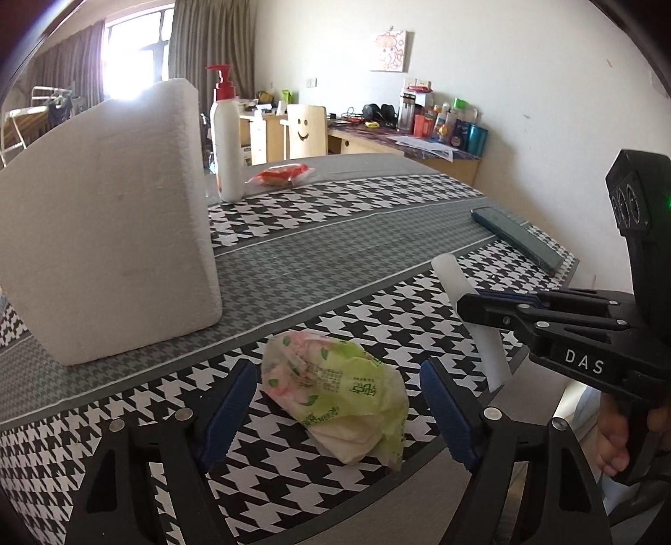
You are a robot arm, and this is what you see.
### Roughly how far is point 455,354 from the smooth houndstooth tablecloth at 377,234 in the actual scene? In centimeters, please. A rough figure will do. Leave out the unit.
16

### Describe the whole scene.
A crumpled, pale bundle with a green and pink print lies on a patterned table between the dark jaws of a gripper, with a large off-white block to the left and a white pump bottle behind it. On the right, a hand holds another black gripper device near a pale strip and a phone-like object. In the background are a cluttered desk, a chair with a smiley face, curtains and a bright window.

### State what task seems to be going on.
Someone seems to be using hand-held grippers to handle items on a table, with one gripper's open jaws around a crumpled printed bundle.

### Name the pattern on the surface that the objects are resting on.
It is a black-and-white houndstooth pattern with grey bands.

